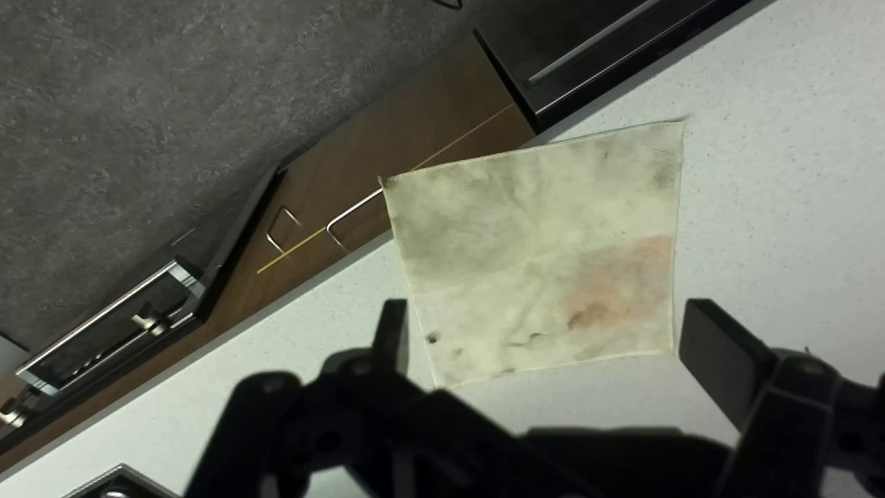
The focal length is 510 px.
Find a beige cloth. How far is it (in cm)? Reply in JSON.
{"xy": [536, 227], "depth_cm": 52.7}
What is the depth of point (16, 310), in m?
1.64
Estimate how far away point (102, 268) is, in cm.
157.5
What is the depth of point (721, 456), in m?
0.09
